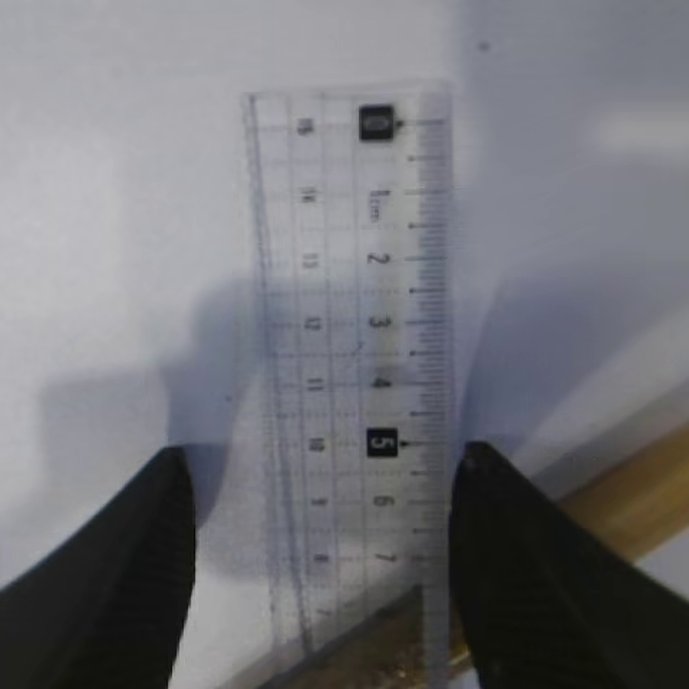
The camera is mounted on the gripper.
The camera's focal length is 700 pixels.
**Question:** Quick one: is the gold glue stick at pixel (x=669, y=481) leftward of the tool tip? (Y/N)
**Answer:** N

